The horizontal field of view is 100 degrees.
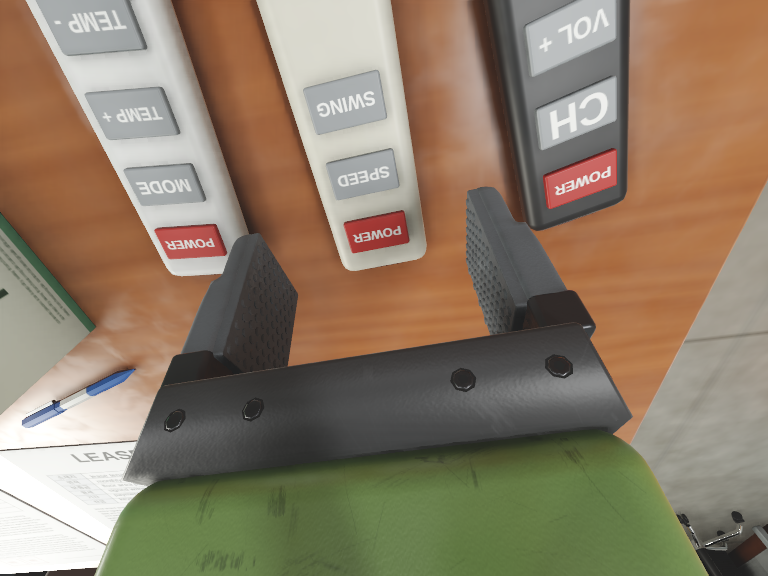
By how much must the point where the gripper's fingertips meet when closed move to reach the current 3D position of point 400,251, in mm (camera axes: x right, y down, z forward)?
(14, -4, 45)

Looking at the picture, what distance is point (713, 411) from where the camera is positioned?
1.527m

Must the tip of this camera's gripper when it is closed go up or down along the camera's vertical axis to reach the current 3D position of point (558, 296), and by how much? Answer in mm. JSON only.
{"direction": "down", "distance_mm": 18}

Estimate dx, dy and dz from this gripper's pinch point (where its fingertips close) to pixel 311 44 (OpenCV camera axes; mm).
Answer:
(-23, -78, -6)

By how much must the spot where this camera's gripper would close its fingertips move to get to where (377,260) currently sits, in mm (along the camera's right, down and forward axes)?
(2, 1, 48)

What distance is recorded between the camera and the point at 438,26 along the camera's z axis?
0.444ft

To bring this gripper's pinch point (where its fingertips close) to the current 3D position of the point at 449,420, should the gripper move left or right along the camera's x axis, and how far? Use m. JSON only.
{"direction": "right", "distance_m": 0.017}

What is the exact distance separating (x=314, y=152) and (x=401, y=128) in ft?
0.134

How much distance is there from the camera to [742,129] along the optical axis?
0.159m

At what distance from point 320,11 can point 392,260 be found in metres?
0.110

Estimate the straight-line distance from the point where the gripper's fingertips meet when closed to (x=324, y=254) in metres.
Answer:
0.073

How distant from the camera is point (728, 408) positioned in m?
1.514

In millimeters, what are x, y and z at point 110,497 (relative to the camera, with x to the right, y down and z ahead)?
(-318, 243, 371)

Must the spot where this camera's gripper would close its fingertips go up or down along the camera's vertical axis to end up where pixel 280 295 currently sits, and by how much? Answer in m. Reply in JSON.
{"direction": "down", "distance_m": 0.019}

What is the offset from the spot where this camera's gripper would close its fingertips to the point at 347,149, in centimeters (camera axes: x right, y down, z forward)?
(-1.1, -4.7, 1.5)

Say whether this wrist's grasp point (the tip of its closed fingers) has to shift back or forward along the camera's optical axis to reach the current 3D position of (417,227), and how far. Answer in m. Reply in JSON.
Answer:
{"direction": "forward", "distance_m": 0.038}

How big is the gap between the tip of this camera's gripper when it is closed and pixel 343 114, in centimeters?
5.9

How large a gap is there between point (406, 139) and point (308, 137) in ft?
0.145

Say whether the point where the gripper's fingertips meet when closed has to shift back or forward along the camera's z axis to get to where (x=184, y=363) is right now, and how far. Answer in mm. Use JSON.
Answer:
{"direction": "back", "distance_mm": 46}

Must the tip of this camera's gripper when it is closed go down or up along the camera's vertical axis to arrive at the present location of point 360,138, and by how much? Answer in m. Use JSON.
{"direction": "up", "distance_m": 0.051}
